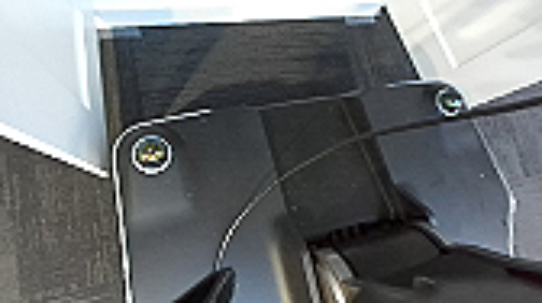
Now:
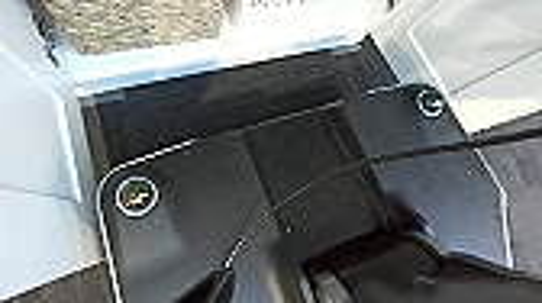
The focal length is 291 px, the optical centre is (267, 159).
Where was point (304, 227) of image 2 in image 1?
[310, 207]
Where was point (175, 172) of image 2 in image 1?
[191, 138]
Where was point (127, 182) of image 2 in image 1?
[143, 140]
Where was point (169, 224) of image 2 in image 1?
[179, 185]
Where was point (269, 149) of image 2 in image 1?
[283, 129]
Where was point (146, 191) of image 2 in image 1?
[162, 150]
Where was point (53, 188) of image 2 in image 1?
[73, 138]
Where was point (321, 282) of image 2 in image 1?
[322, 256]
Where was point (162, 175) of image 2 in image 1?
[178, 139]
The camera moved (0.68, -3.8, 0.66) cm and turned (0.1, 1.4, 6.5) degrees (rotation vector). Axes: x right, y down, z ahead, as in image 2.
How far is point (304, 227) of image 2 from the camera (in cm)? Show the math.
Match in image 1: (310, 207)
Lens distortion: small
Corrected for the turn = (310, 207) rotated by (-0.1, -1.4, -6.5) degrees = (308, 203)
Shift in y = 203 − 227 = -24 px
Pixels from centre = 203 − 159 = 44 px
Depth = (focal length × move down − pixels from centre × move ahead) ÷ shift = (291 × (-3.8) − 44 × 0.66) ÷ (-24) = (-1105.8 − 29.04) ÷ (-24) = -1134.84 ÷ (-24) = 47.3 cm
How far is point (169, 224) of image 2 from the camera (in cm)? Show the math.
Match in image 1: (179, 185)
Lens distortion: small
Corrected for the turn = (179, 185) rotated by (-0.1, -1.4, -6.5) degrees = (175, 196)
Shift in y = 196 − 224 = -28 px
Pixels from centre = 196 − 159 = 37 px
Depth = (focal length × move down − pixels from centre × move ahead) ÷ shift = (291 × (-3.8) − 37 × 0.66) ÷ (-28) = (-1105.8 − 24.42) ÷ (-28) = -1130.22 ÷ (-28) = 40.4 cm
